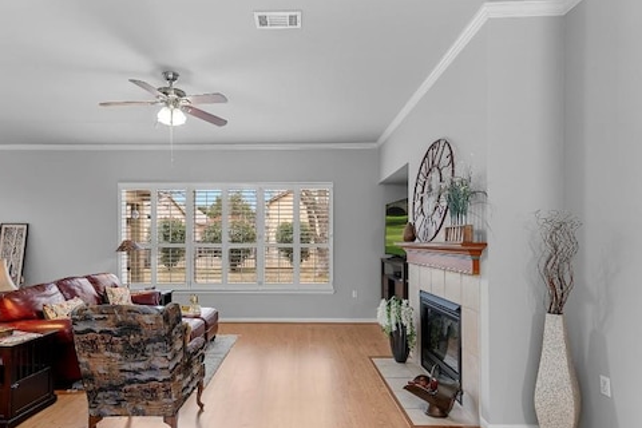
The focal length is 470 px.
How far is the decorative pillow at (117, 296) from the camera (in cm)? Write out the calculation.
Edge pixels: (105, 295), (131, 295)
Actual size ≈ 30.6 cm
Apparent size = 131 - 105 = 26 px
Distance = focal length × actual size / apparent size = 470 × 30.6 / 26 = 553.2 cm
